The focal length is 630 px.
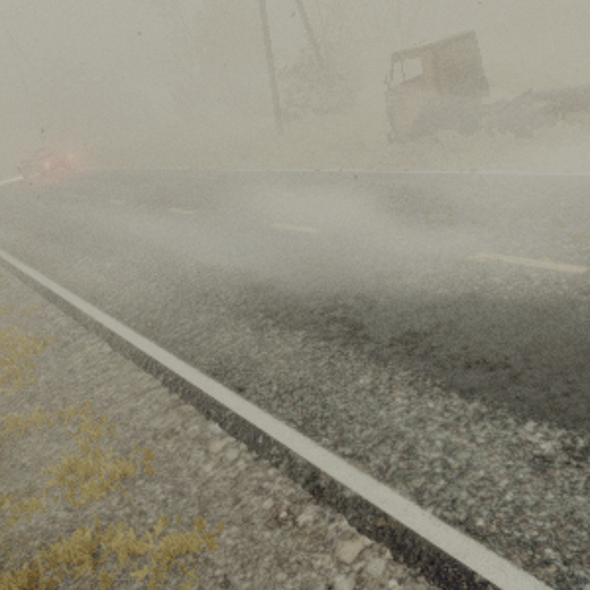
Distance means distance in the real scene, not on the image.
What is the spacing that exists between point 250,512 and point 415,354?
2174 millimetres

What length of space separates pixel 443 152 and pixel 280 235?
615 centimetres

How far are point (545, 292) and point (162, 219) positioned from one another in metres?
10.6

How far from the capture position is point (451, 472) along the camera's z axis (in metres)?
4.60

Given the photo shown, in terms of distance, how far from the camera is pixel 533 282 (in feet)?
22.3

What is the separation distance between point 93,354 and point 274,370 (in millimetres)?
3466

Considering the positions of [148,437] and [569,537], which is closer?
[569,537]

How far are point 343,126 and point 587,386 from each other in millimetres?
15323

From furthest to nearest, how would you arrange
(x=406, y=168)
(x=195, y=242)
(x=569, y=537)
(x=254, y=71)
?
(x=254, y=71)
(x=406, y=168)
(x=195, y=242)
(x=569, y=537)

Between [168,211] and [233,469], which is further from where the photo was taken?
[168,211]

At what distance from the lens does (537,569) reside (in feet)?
12.1

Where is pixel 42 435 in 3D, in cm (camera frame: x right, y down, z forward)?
(-283, 156, 729)

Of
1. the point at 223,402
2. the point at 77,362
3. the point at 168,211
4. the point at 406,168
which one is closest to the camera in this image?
the point at 223,402

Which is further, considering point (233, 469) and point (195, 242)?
point (195, 242)

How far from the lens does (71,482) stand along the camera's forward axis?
6.07 m

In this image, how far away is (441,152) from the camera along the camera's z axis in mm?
14959

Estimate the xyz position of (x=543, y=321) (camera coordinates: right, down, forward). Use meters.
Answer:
(2.40, 0.24, 5.99)

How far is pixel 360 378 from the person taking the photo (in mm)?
6083

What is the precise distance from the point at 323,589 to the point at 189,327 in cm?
484

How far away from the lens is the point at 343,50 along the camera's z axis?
29.4 metres

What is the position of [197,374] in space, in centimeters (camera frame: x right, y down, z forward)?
(-109, 88, 726)

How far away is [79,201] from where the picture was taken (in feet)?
70.7
